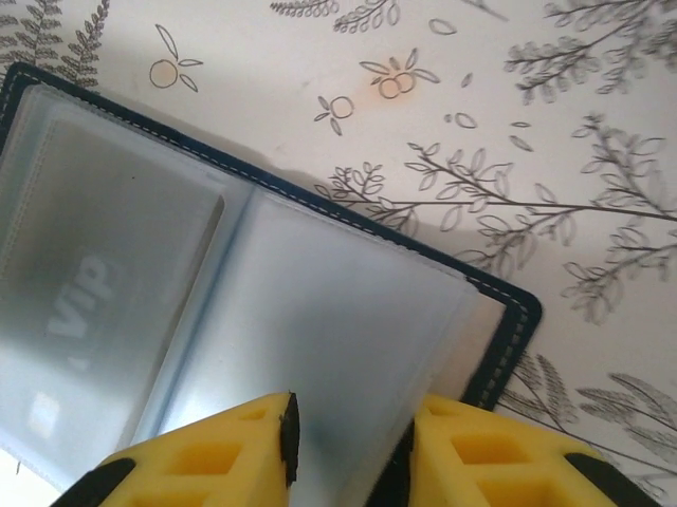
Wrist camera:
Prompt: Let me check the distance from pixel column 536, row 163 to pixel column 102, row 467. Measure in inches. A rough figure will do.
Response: 4 inches

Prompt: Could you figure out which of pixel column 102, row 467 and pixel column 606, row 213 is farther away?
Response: Pixel column 606, row 213

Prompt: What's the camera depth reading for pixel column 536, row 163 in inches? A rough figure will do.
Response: 4 inches

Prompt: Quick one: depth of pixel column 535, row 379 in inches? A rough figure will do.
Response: 4 inches

